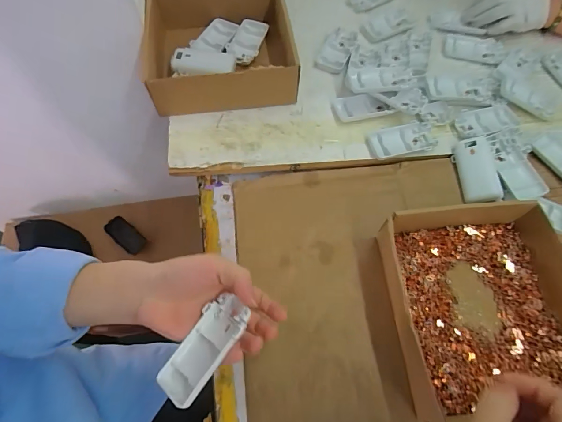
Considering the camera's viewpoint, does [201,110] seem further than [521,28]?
No

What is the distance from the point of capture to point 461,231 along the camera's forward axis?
42.2 centimetres

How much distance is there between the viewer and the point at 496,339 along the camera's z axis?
0.38m

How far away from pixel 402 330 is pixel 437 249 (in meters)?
0.13

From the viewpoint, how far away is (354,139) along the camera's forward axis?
0.49 m

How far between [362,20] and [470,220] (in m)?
0.39

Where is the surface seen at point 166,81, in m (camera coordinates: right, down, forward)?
(-0.147, -0.168, 0.443)

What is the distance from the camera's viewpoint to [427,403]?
12.29 inches

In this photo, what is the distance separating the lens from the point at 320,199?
46.1 cm

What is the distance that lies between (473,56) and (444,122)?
169 mm

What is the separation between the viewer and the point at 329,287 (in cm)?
41.9

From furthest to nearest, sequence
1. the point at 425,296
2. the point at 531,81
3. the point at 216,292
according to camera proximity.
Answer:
the point at 531,81
the point at 425,296
the point at 216,292

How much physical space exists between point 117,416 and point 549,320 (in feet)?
1.65

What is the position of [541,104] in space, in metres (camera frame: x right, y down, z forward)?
(0.396, -0.162, 0.521)

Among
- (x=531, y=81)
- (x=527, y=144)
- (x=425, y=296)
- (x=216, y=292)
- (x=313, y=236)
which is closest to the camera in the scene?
(x=216, y=292)

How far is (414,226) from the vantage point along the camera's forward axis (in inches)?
16.56

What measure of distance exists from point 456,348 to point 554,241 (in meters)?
0.16

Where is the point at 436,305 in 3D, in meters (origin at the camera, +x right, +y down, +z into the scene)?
(0.176, 0.107, 0.388)

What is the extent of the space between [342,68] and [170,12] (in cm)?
29.0

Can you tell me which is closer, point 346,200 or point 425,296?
point 425,296

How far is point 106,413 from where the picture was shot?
40.4 cm

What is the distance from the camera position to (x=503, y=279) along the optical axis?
16.02 inches

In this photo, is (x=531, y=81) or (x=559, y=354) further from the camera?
(x=531, y=81)
